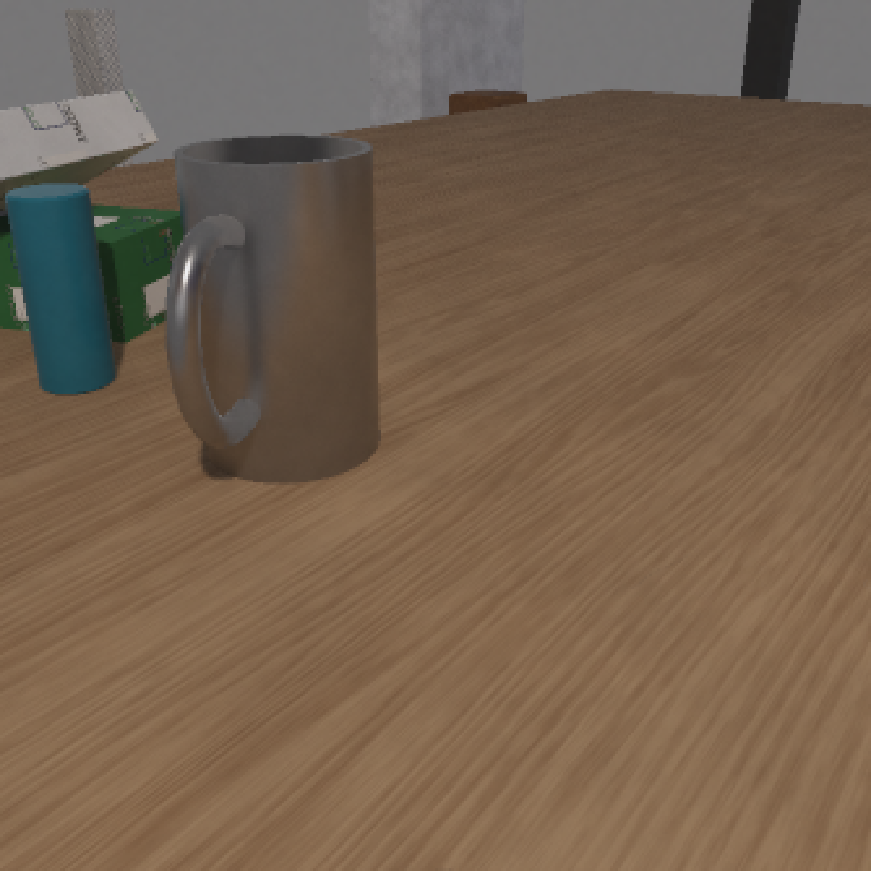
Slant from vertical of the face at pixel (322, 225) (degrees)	0 deg
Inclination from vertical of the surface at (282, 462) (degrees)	0 deg
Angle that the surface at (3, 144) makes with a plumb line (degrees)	27 deg
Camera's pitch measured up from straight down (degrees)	63 deg
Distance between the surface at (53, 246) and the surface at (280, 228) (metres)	0.130 metres
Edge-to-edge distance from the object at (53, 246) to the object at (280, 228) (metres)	0.070 metres
